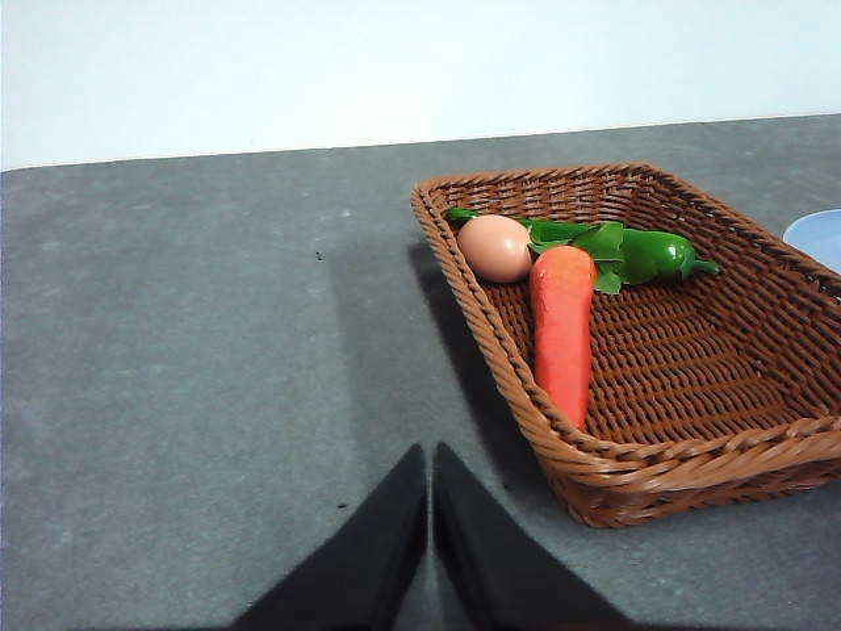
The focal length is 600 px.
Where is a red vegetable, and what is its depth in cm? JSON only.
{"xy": [565, 268], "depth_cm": 34.8}
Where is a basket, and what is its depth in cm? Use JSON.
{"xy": [714, 410], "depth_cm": 30.3}
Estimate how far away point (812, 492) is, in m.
0.272
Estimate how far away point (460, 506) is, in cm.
9.3
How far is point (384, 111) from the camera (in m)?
0.709
